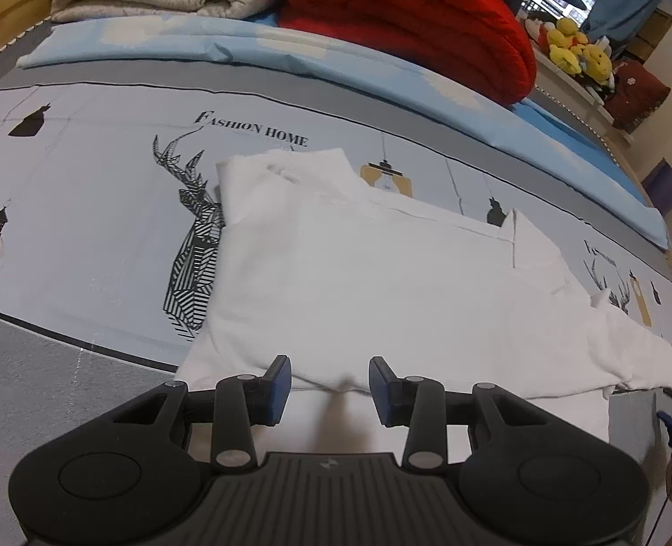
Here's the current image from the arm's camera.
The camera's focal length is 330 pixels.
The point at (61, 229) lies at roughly 8.1 inches from the camera.
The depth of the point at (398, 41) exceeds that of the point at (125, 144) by 10.2 inches.
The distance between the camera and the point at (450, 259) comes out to 12.6 inches.
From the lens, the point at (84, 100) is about 11.2 inches away.
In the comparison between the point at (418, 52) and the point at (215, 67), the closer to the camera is the point at (215, 67).
